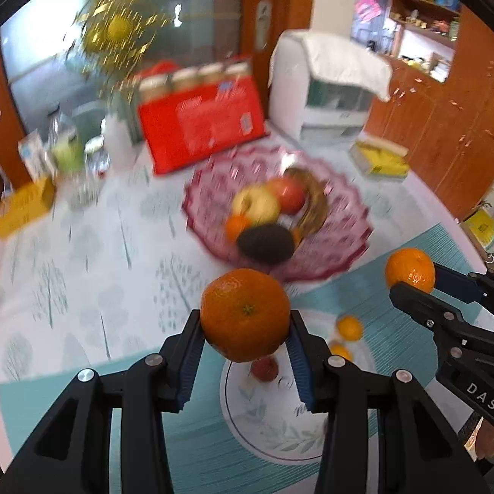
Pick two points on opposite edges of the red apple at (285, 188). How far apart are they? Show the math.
True span ~ 6.0 cm
Endpoints: (278, 177), (299, 210)
Span in the image = sqrt((299 - 278)**2 + (210 - 177)**2) = 39 px
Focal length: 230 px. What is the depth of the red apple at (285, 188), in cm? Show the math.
Depth = focal length * true span / span in the image = 230 * 6.0 / 39 = 35.4 cm
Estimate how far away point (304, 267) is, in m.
0.290
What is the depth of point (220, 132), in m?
0.432
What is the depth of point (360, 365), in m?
0.256
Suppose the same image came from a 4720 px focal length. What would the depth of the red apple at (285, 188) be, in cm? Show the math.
Depth = focal length * true span / span in the image = 4720 * 6.0 / 39 = 726.2 cm
